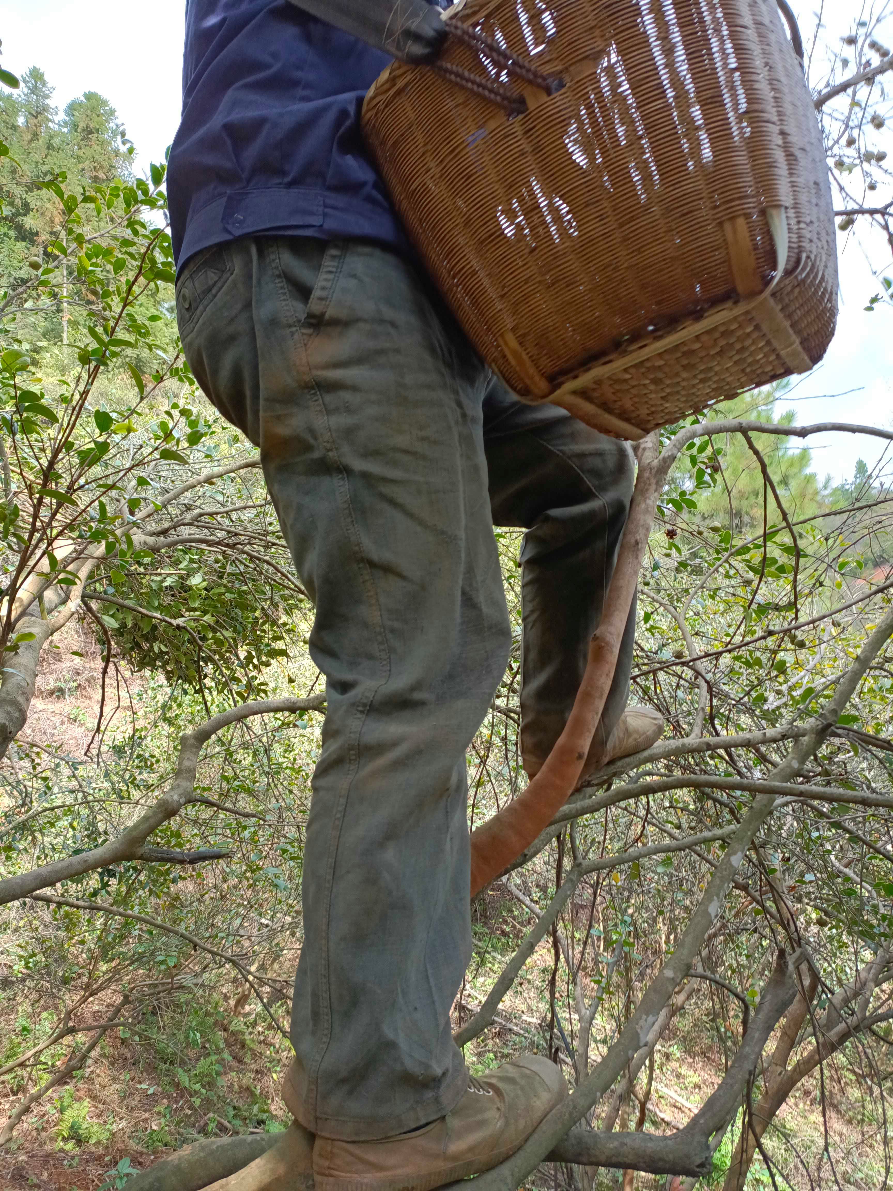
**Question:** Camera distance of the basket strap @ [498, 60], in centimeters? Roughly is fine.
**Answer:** 116 centimeters

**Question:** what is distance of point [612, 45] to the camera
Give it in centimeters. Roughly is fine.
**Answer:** 113 centimeters

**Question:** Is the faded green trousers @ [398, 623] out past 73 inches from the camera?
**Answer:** no

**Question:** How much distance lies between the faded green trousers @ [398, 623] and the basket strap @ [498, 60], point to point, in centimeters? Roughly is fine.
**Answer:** 57 centimeters

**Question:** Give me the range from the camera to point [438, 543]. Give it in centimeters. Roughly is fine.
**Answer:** 128 centimeters

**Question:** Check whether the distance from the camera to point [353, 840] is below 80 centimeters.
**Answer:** no

